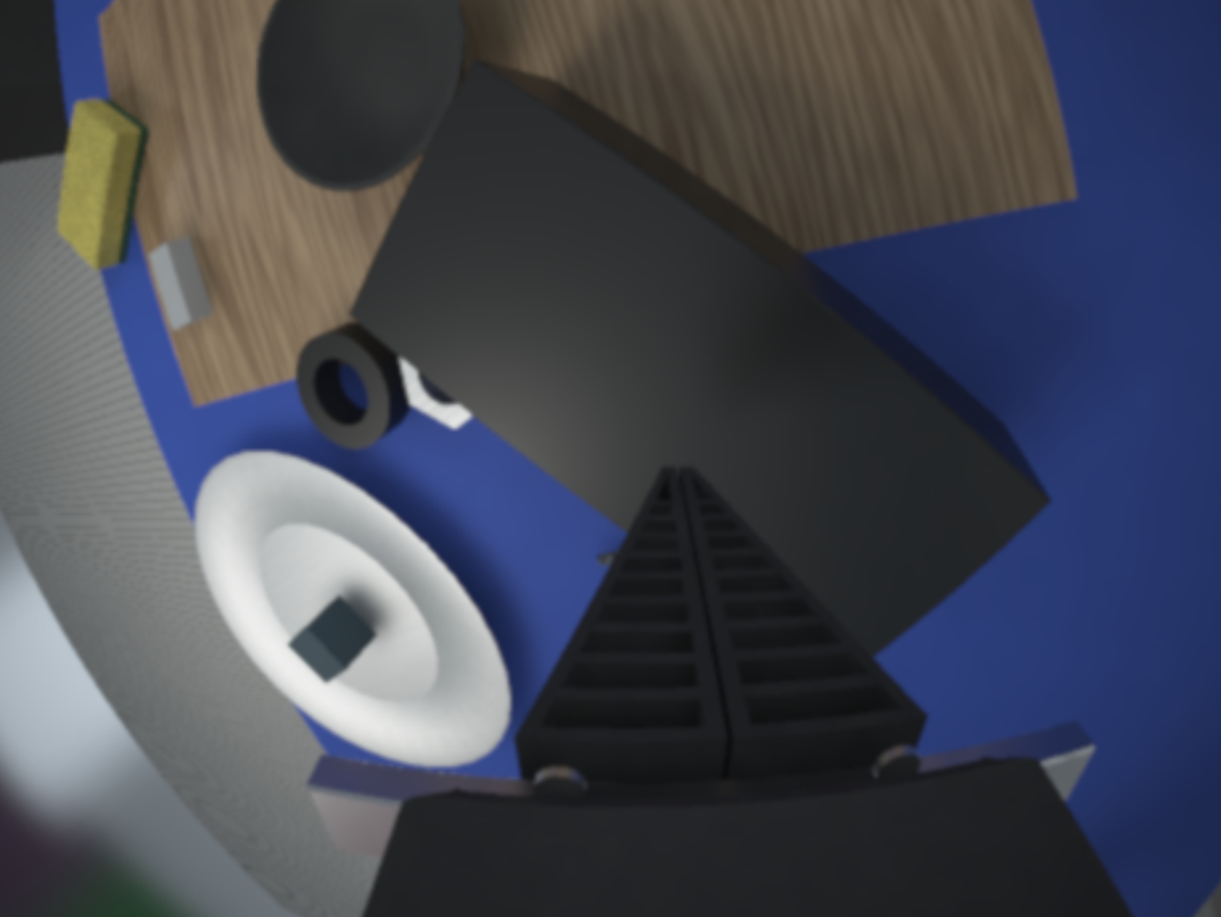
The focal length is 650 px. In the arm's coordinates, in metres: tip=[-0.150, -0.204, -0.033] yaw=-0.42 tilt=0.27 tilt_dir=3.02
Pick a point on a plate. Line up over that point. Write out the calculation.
Plate: at (355, 553)
Where the gripper would land: (706, 429)
Offset right in the picture ~ -0.192 m
Offset up in the picture ~ -0.123 m
Picture right, in the arm's axes = (cos(yaw), sin(yaw)) = (cos(-0.42), sin(-0.42)) = (0.913, -0.408)
Picture up, in the arm's axes = (-sin(yaw), cos(yaw)) = (0.408, 0.913)
Move = offset right * picture right + offset up * picture up = -0.192 * (0.913, -0.408) + (-0.123) * (0.408, 0.913) = (-0.225, -0.034) m
Target = tip + move = (-0.150, -0.204) + (-0.225, -0.034) = (-0.375, -0.238) m
Length of the move = sqrt((-0.225)**2 + (-0.034)**2) = 0.228 m
Lined up before moving (within 0.02 m)? 0.228 >= 0.02, so no
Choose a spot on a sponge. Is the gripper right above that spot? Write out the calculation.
Sponge: at (101, 181)
Where the gripper would land: (706, 429)
Offset right in the picture ~ -0.335 m
Offset up in the picture ~ 0.089 m
Picture right, in the arm's axes = (cos(yaw), sin(yaw)) = (cos(-0.42), sin(-0.42)) = (0.913, -0.408)
Picture up, in the arm's axes = (-sin(yaw), cos(yaw)) = (0.408, 0.913)
Move = offset right * picture right + offset up * picture up = -0.335 * (0.913, -0.408) + 0.089 * (0.408, 0.913) = (-0.270, 0.218) m
Target = tip + move = (-0.150, -0.204) + (-0.270, 0.218) = (-0.420, 0.014) m
Length of the move = sqrt((-0.270)**2 + 0.218**2) = 0.347 m
Lined up (within 0.02 m)? 0.347 >= 0.02, so no
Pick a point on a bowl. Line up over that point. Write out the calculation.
Bowl: at (360, 59)
Where the gripper would land: (706, 429)
Offset right in the picture ~ -0.151 m
Offset up in the picture ~ 0.122 m
Picture right, in the arm's axes = (cos(yaw), sin(yaw)) = (cos(-0.42), sin(-0.42)) = (0.913, -0.408)
Picture up, in the arm's axes = (-sin(yaw), cos(yaw)) = (0.408, 0.913)
Move = offset right * picture right + offset up * picture up = -0.151 * (0.913, -0.408) + 0.122 * (0.408, 0.913) = (-0.088, 0.173) m
Target = tip + move = (-0.150, -0.204) + (-0.088, 0.173) = (-0.238, -0.031) m
Length of the move = sqrt((-0.088)**2 + 0.173**2) = 0.194 m
Lined up before moving (within 0.02 m)? 0.194 >= 0.02, so no
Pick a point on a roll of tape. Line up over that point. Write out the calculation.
Roll of tape: at (334, 397)
Where the gripper would land: (706, 429)
Offset right in the picture ~ -0.179 m
Offset up in the picture ~ -0.028 m (as if seen from straight overhead; perspective puts the point's pixel above the landing spot)
Picture right, in the arm's axes = (cos(yaw), sin(yaw)) = (cos(-0.42), sin(-0.42)) = (0.913, -0.408)
Picture up, in the arm's axes = (-sin(yaw), cos(yaw)) = (0.408, 0.913)
Move = offset right * picture right + offset up * picture up = -0.179 * (0.913, -0.408) + (-0.028) * (0.408, 0.913) = (-0.175, 0.047) m
Target = tip + move = (-0.150, -0.204) + (-0.175, 0.047) = (-0.325, -0.157) m
Length of the move = sqrt((-0.175)**2 + 0.047**2) = 0.181 m
Lined up before moving (within 0.02 m)? 0.181 >= 0.02, so no
